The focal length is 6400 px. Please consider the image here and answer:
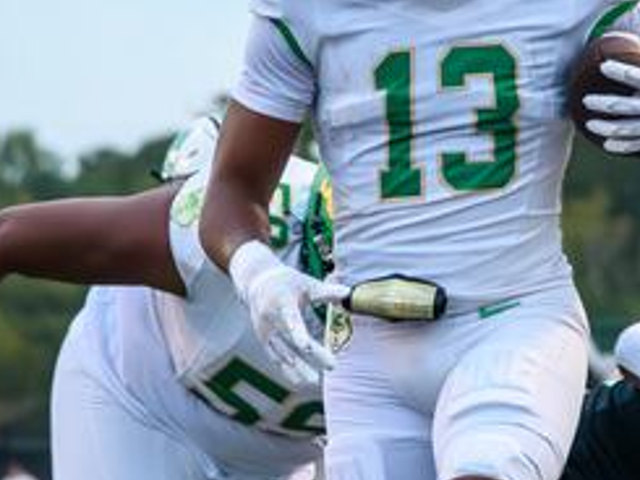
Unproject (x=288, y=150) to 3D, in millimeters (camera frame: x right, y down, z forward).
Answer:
(-59, -169, 12011)

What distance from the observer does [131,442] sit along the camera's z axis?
14.0 metres

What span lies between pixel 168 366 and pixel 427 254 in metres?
2.61

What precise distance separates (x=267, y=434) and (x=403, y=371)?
2.47 meters

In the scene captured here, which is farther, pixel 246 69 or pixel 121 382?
pixel 121 382

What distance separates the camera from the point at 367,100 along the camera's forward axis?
37.8ft

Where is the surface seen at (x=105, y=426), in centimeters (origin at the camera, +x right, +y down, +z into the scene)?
(-47, 41, 1407)

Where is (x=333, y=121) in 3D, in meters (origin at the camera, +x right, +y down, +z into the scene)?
(0.02, -0.22, 11.67)

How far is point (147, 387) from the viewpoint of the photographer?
46.3 feet

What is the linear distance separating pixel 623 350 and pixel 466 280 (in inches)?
15.9

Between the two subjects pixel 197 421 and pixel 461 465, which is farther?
pixel 197 421

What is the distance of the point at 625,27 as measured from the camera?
1170 centimetres

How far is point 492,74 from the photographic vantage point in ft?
37.6

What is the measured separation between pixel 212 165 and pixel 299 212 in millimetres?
1191

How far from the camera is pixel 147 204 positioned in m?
13.2

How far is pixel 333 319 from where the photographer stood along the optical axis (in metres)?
11.8

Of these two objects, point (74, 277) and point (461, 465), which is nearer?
point (461, 465)

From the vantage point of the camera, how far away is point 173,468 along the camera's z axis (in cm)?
1395

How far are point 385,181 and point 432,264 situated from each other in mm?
186

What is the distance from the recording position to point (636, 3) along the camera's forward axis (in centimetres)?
1174

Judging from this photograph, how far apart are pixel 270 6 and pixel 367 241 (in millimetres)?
465
